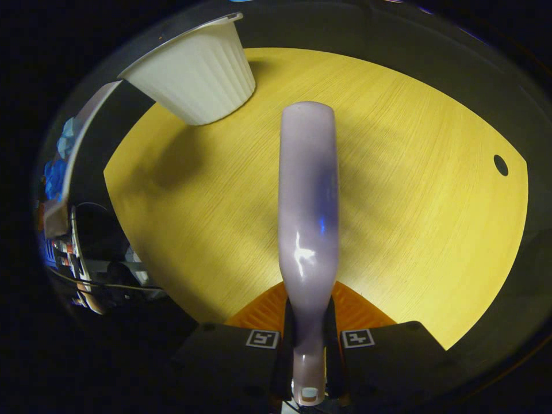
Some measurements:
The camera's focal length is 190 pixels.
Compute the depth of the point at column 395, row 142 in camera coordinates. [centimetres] 17 cm
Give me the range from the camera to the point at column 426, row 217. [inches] 6 in
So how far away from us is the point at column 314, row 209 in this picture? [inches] 3 in
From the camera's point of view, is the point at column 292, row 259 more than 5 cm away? yes
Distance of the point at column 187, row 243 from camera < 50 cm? yes
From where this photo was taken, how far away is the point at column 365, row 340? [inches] 2 in
